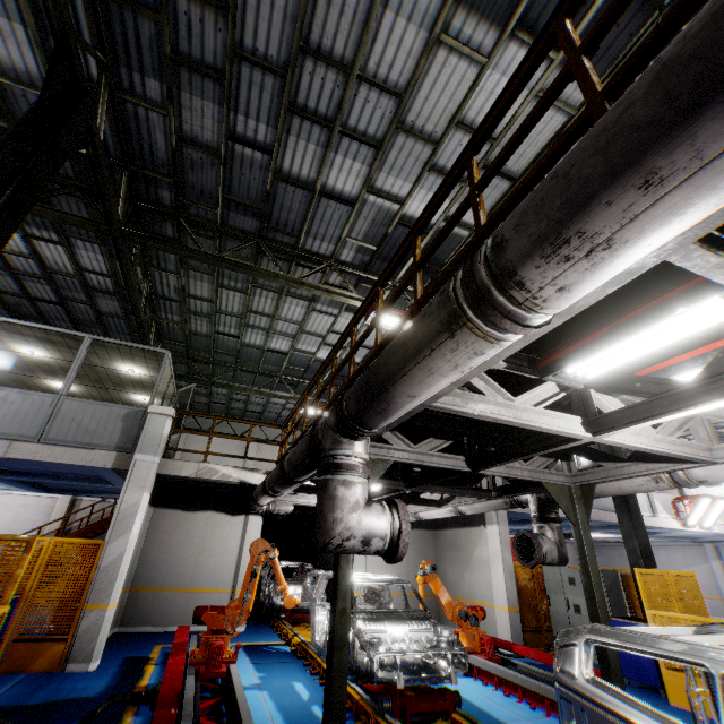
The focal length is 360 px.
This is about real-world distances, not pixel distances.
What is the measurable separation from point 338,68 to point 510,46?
2667 millimetres

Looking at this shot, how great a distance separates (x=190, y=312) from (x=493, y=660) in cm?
1257

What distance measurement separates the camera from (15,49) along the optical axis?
5.86 m

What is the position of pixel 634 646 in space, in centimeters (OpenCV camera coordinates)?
(176, 184, 234)

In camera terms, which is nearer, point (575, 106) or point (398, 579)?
point (575, 106)

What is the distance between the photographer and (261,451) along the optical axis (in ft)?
71.1

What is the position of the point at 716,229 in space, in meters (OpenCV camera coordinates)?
(1.74, -0.65, 1.77)

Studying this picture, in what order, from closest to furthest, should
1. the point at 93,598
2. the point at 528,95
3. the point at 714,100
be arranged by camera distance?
1. the point at 714,100
2. the point at 528,95
3. the point at 93,598

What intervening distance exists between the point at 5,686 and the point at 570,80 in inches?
433

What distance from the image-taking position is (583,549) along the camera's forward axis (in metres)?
5.49

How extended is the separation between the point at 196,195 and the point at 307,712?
1001cm

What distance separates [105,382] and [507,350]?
14333mm

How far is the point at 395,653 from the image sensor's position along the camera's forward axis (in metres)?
5.42

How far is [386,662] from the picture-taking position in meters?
6.04

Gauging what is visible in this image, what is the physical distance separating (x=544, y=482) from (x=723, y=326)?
12.5 feet

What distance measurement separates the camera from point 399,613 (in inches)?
263

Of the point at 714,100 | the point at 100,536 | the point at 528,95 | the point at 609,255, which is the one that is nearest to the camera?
the point at 714,100

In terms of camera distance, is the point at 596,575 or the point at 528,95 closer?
the point at 596,575

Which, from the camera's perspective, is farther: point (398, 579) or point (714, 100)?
point (398, 579)

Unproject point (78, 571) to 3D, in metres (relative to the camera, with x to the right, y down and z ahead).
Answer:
(-5.97, 4.42, 7.62)

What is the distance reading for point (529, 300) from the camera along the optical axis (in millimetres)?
1590

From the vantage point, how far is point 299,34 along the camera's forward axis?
547 centimetres

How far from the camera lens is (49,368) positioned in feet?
38.6
